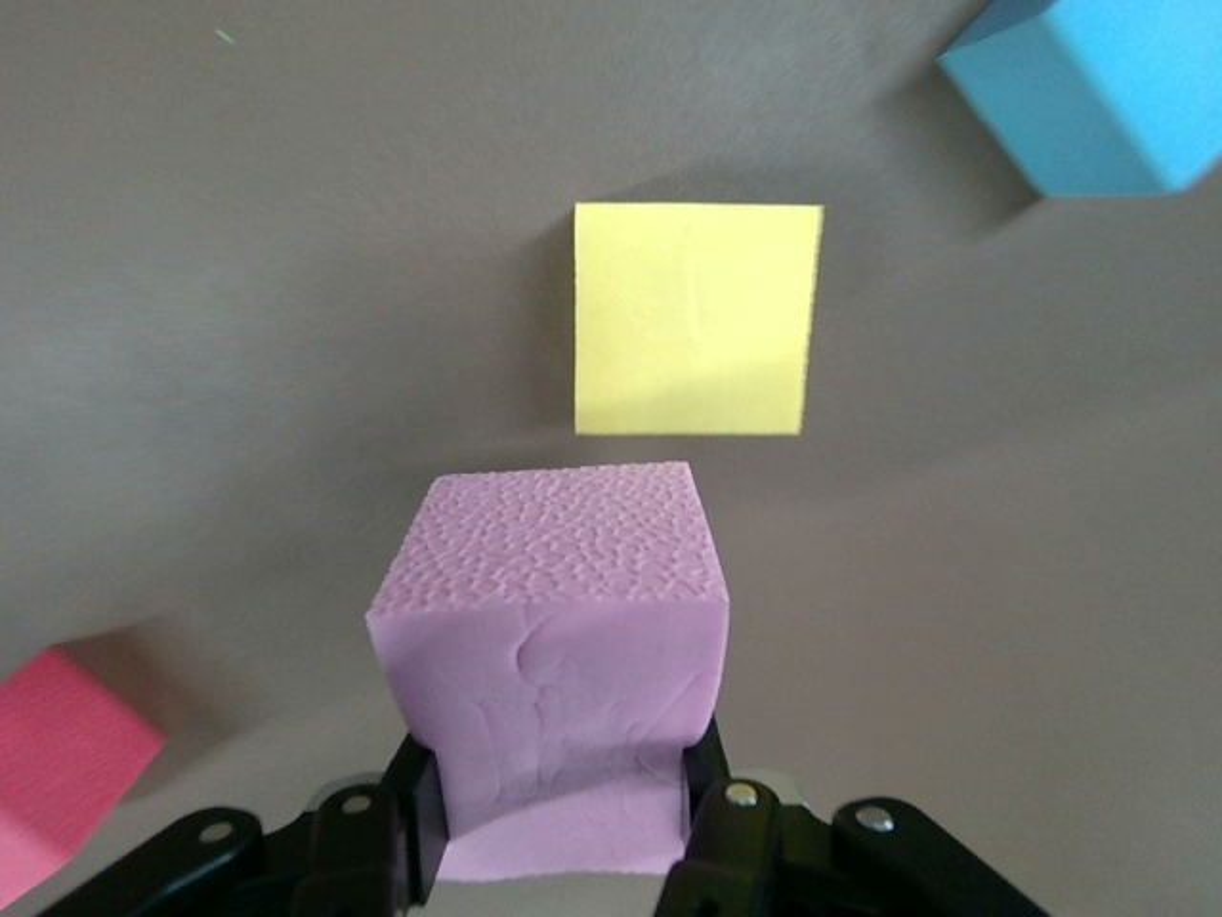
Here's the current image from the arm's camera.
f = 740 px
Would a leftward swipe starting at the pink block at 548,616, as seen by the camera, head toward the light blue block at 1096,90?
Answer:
no
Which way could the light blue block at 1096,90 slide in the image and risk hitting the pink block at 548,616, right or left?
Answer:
left
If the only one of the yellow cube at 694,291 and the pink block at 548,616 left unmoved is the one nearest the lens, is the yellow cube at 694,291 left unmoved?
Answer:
no
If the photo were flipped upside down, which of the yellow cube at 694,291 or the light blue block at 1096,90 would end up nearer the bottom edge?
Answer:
the light blue block
